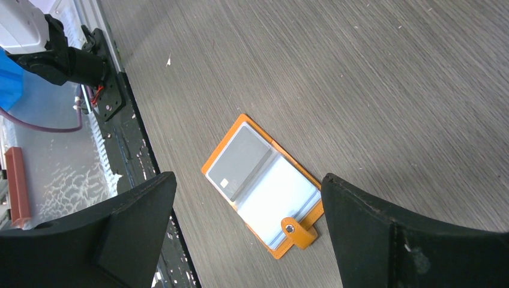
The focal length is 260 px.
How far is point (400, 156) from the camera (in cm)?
25.1
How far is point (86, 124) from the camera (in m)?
0.54
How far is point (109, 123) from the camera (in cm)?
49.6
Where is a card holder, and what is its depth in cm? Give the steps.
Pixel: (264, 183)
Endpoints: (220, 143), (315, 238)
Size in pixels = sqrt((315 - 220)^2 + (238 - 143)^2) = 134 px
Physical size: about 17.0 cm
Distance = focal length * physical size / size in pixels = 260 * 17.0 / 134 = 33.0 cm
